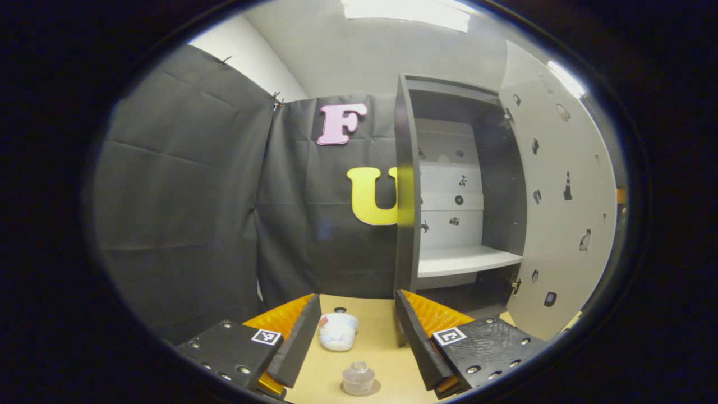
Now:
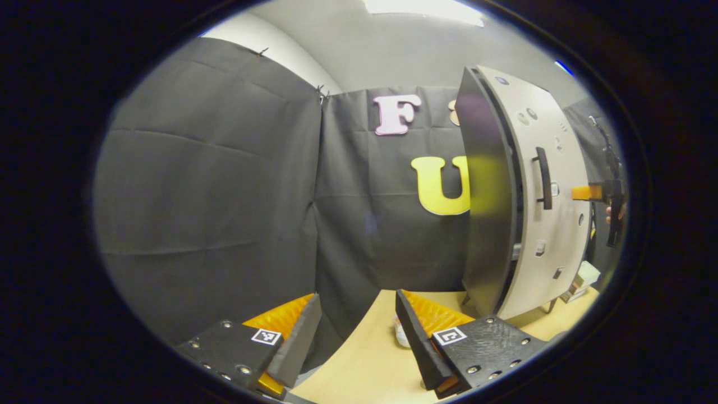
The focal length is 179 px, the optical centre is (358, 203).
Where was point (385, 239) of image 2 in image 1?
[319, 247]
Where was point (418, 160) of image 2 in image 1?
[354, 170]
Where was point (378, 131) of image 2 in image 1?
[319, 141]
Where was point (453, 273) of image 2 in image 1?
[388, 281]
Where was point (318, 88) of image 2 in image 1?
[274, 96]
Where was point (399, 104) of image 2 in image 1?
[345, 114]
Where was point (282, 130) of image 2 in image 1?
[230, 139]
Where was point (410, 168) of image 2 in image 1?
[345, 178]
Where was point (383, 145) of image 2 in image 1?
[323, 155]
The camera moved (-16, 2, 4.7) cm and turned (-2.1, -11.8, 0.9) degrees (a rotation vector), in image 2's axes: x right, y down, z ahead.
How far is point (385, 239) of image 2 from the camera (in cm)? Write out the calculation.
Match in image 1: (319, 247)
Lens distortion: too large to triangulate
Depth by eye ≈ 95.3 cm
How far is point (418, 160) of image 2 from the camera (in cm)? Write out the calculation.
Match in image 1: (354, 170)
Lens distortion: too large to triangulate
Depth by eye ≈ 95.0 cm
